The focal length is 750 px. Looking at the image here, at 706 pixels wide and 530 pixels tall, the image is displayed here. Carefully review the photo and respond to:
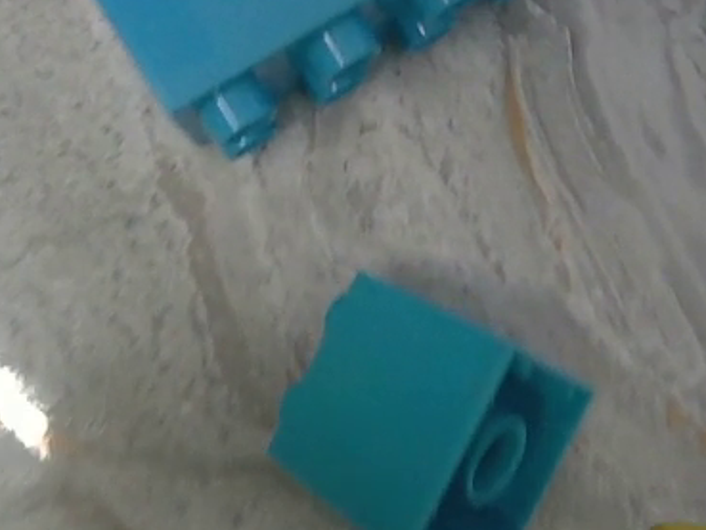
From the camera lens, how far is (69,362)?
120 mm

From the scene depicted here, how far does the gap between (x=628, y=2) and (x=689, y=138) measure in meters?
0.025

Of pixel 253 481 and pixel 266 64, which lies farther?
pixel 253 481

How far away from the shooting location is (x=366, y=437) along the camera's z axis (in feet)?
0.332

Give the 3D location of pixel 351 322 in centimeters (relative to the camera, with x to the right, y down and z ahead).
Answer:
(0.0, 0.9, 11.1)

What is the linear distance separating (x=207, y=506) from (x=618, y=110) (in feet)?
0.314

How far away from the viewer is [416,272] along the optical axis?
0.409ft

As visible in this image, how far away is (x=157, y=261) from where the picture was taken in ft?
0.397

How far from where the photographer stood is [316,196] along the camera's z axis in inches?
4.83

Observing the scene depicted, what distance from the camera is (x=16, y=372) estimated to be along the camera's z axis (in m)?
0.119

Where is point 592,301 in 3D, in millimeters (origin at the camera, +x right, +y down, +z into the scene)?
(41, 6, 127)

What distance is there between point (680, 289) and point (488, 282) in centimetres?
3.4

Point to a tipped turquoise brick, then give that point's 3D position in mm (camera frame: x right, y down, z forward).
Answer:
[398, 406], at (6, 19, 100)

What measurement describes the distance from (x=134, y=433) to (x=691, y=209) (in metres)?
0.101

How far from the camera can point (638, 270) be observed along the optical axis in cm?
12.8

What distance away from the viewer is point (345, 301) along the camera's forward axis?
0.113m

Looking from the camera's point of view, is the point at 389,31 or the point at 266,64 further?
the point at 389,31
